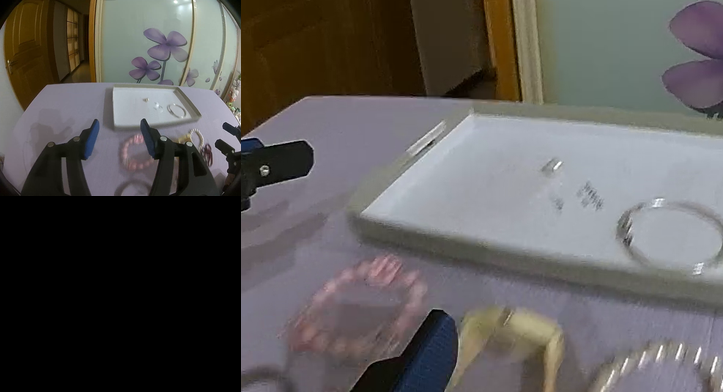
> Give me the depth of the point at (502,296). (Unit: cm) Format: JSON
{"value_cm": 25.8}
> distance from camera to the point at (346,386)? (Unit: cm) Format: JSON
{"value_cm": 22.4}
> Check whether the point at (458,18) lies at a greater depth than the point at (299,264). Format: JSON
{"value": true}
